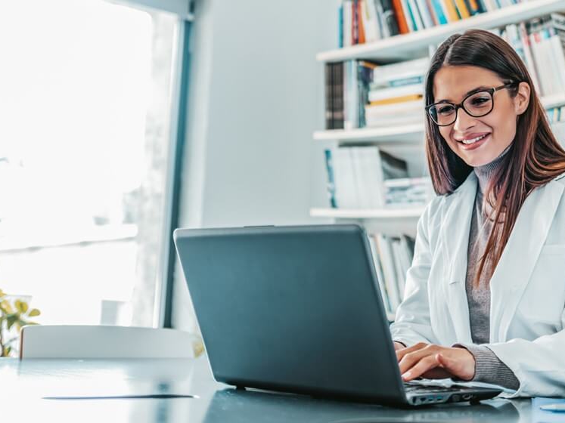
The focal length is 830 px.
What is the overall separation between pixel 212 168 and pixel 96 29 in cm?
64

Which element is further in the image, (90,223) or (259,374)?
(90,223)

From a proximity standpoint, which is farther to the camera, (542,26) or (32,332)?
(542,26)

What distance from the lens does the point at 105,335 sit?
1786 mm

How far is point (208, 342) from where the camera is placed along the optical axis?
113cm

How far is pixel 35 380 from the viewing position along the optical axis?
1.15 metres

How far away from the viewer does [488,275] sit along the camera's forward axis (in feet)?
4.65

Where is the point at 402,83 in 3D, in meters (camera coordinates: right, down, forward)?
(0.42, -0.46, 2.94)

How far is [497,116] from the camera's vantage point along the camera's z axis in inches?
56.6

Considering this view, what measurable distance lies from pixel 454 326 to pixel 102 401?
700 millimetres

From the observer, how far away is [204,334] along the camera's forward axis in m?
1.13

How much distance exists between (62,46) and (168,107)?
447 mm

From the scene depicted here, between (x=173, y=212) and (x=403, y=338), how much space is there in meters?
1.77

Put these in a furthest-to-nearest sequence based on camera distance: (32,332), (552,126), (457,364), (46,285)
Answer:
(46,285)
(552,126)
(32,332)
(457,364)

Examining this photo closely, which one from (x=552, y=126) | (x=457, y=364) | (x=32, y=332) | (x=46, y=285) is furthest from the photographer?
(x=46, y=285)

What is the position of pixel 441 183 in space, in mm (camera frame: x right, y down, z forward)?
(311, -55, 1618)

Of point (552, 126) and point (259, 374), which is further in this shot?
point (552, 126)

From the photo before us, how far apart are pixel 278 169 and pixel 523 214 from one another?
1.88m

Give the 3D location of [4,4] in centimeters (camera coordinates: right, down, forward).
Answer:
(-90, -67, 272)

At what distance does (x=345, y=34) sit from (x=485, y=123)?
1814 millimetres

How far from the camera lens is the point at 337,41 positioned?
133 inches

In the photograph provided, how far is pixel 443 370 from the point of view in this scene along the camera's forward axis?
1073 millimetres

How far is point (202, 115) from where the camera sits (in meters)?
3.05
